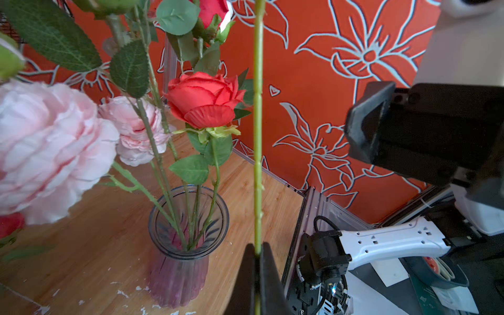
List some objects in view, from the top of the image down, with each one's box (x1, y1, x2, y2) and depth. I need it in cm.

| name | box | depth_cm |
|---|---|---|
| red rose | [166, 72, 246, 129] | 16.7 |
| pink peony flower | [99, 96, 172, 166] | 16.7 |
| pink glass vase | [148, 185, 229, 308] | 26.3 |
| white paper sheet | [345, 272, 407, 315] | 46.5 |
| white paper sheet | [432, 286, 479, 314] | 55.5 |

